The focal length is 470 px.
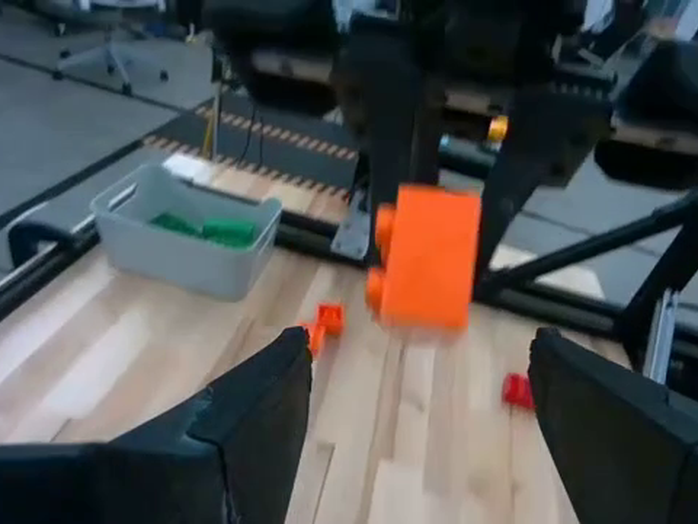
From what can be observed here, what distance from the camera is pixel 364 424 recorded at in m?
0.474

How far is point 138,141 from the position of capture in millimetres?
2629

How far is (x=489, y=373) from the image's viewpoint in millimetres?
561

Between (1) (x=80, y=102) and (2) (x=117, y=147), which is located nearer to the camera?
(2) (x=117, y=147)

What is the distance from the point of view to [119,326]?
519 millimetres

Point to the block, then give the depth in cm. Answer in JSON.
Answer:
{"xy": [428, 255], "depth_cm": 11.2}

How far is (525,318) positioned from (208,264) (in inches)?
17.14

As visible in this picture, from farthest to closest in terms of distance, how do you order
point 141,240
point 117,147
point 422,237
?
point 117,147 > point 141,240 > point 422,237

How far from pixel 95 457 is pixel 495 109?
0.538 ft

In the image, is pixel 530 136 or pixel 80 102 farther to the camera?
pixel 80 102

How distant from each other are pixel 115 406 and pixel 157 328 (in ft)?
0.340

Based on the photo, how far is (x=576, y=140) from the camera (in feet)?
0.481

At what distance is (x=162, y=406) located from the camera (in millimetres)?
451

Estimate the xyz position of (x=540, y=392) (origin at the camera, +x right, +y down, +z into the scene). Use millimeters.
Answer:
(40, 27, 95)

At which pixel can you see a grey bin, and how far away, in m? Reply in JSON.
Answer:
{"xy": [128, 239], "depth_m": 0.554}

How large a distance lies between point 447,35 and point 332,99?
59 mm

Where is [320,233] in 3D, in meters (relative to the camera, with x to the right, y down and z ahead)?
(-0.041, -0.042, 0.710)

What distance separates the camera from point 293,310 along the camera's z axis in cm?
58.6

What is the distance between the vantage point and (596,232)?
2813mm
